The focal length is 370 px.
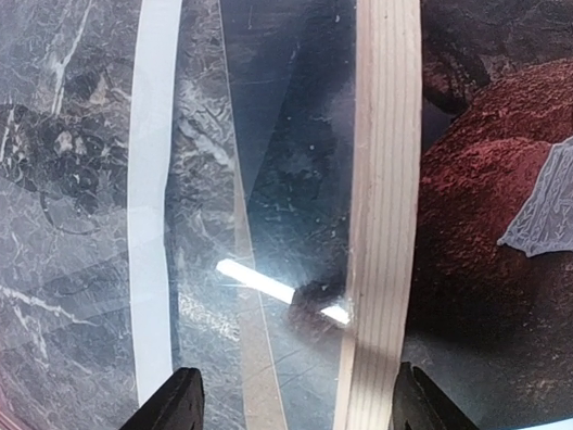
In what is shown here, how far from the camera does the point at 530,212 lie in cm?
10.3

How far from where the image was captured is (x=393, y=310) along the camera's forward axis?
0.114 meters

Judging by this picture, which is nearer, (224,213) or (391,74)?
(391,74)

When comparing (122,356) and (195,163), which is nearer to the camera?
(195,163)

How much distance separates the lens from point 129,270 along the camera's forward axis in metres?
0.163

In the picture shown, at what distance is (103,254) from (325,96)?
0.128 meters

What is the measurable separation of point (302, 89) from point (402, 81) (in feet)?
0.119

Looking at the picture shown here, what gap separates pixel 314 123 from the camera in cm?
12.6

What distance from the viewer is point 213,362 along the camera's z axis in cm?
15.3

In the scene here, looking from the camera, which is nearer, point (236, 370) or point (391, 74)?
point (391, 74)

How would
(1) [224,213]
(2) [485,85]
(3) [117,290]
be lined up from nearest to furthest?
(2) [485,85] → (1) [224,213] → (3) [117,290]

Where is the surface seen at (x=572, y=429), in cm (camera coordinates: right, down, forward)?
(11.3, 8.8, 10.1)

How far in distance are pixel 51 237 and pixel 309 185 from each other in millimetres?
152

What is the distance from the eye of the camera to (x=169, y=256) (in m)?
0.154

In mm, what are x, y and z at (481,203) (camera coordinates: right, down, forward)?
(63, -3, 108)

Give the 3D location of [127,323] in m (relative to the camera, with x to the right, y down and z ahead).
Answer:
(-0.078, 0.054, 0.167)

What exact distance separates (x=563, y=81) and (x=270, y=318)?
0.136 metres

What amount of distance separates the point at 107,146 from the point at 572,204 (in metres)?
0.192

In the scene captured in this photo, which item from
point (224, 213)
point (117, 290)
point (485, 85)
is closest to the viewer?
point (485, 85)

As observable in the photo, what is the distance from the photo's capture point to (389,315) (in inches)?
4.49

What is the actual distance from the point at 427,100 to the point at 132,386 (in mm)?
190

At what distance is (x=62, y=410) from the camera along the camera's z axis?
0.665ft

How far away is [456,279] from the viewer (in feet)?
0.372
